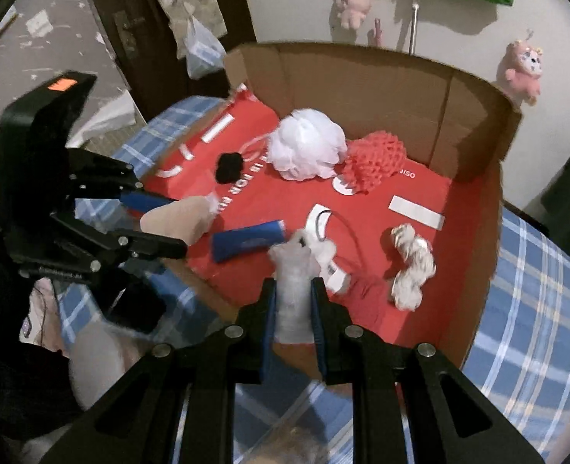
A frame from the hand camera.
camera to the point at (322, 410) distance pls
15.3 cm.

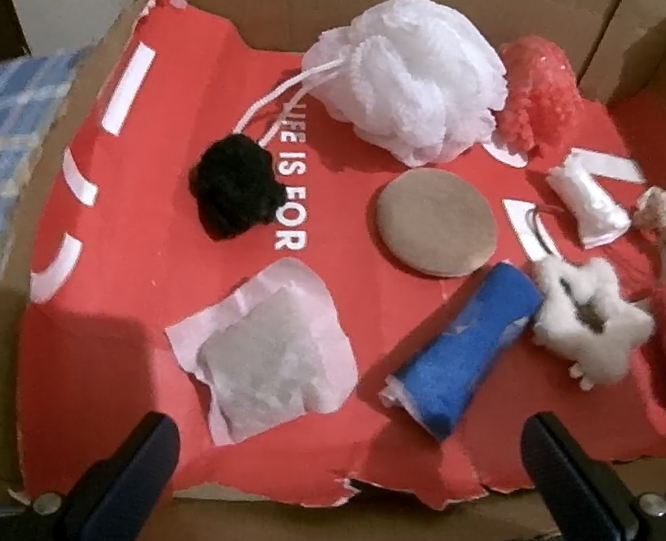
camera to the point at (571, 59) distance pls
23.4 cm.

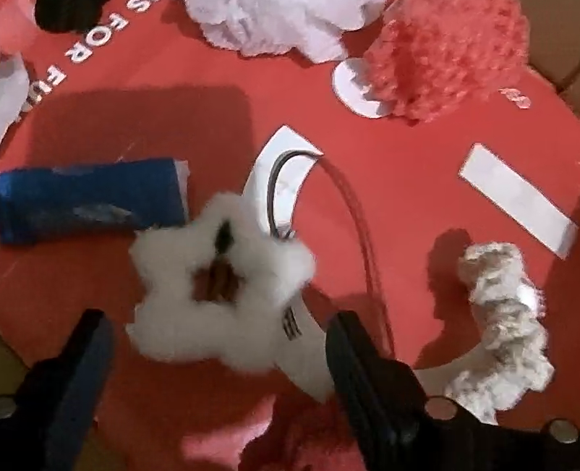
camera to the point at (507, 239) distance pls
17.7 cm.

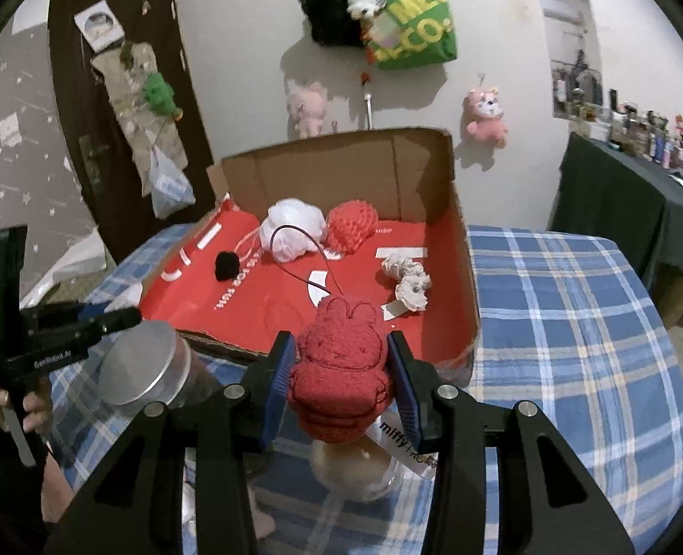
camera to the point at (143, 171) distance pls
92.2 cm.

